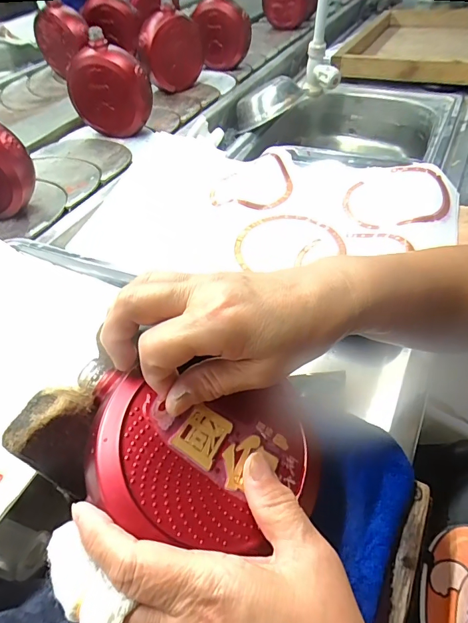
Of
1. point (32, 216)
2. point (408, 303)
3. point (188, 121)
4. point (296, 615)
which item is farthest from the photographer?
point (188, 121)

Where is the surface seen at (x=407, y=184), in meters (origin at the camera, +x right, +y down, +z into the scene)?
(0.253, -0.186, 0.565)

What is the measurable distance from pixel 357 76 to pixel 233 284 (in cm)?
101.5

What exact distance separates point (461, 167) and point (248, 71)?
1.856 feet

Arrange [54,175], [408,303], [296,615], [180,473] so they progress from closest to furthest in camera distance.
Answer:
[296,615] < [180,473] < [408,303] < [54,175]

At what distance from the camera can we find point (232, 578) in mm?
166

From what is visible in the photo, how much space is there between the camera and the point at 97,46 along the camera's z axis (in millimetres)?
636

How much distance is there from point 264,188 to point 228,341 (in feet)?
1.76

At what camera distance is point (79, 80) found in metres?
0.65

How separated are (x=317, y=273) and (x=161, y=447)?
0.432 feet

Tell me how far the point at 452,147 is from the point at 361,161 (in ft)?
0.59

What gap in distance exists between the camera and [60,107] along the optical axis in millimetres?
809

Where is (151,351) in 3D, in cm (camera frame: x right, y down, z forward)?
(-4.1, 2.0, 19.2)

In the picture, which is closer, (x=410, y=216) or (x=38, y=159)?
(x=410, y=216)

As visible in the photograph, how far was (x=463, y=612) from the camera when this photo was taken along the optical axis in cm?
27.1

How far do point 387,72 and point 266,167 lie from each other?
55.6cm

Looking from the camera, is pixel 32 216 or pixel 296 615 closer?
pixel 296 615

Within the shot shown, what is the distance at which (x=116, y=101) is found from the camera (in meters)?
0.67

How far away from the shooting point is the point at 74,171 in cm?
65.4

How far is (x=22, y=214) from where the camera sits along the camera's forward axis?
56.0 cm

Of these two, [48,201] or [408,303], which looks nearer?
[408,303]

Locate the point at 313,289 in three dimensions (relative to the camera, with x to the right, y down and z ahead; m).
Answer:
(0.044, -0.012, 0.213)

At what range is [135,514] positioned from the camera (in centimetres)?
19.1
